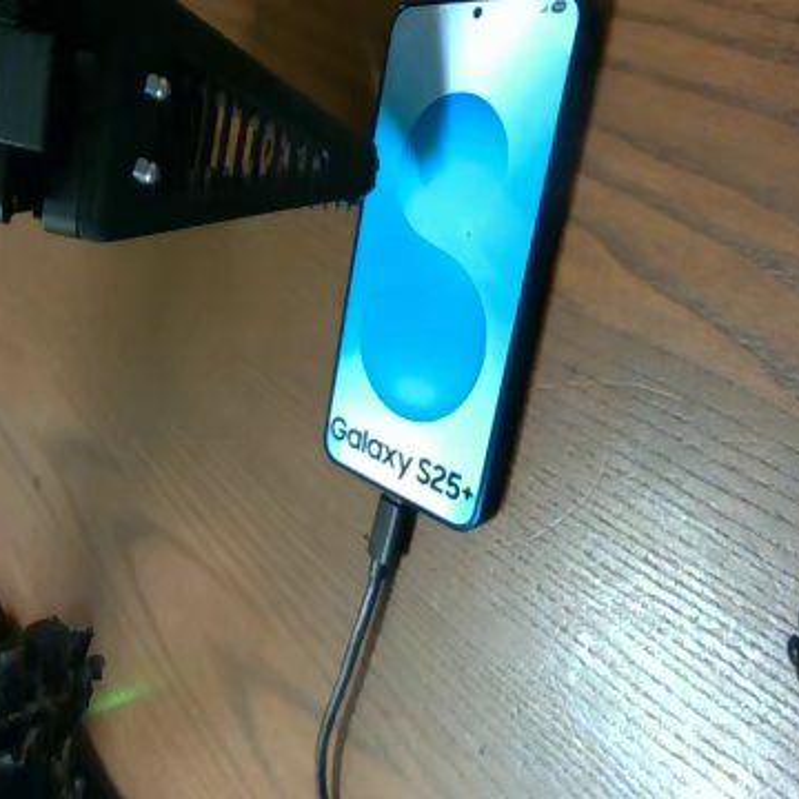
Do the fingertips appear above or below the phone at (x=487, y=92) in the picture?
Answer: below
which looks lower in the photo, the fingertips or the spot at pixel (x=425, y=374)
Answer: the fingertips
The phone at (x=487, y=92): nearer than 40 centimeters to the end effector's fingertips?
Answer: yes
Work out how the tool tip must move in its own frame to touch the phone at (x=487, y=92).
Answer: right by 2.1 centimeters, then up by 6.5 centimeters, then forward by 15.4 centimeters
